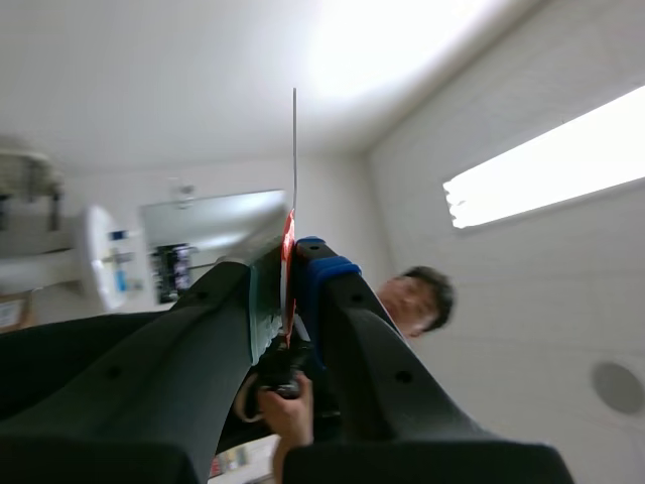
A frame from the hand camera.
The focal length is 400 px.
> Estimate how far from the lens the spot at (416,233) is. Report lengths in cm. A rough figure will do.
245 cm
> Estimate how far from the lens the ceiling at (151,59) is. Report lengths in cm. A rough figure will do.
140 cm
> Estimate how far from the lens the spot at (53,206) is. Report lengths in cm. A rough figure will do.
215 cm
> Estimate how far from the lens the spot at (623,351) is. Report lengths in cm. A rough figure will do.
140 cm
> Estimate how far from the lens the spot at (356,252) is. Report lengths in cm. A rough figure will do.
273 cm
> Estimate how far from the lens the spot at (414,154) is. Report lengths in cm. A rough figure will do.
234 cm
